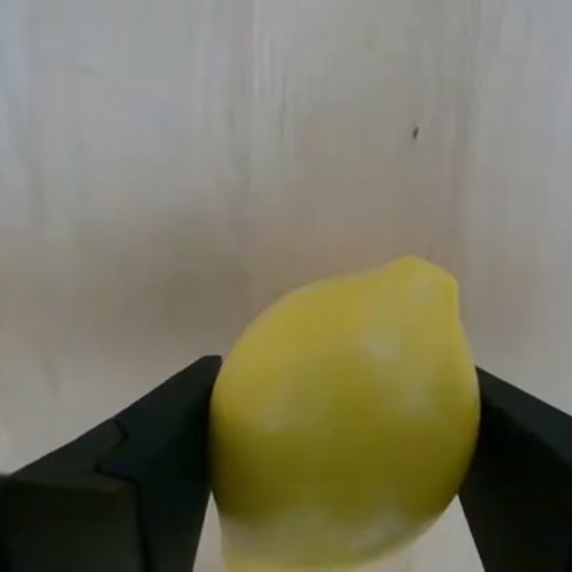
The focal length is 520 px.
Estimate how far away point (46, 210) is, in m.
0.11
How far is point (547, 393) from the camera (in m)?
0.12
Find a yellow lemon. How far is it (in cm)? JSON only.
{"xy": [347, 398], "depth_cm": 7.4}
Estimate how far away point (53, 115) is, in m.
0.11
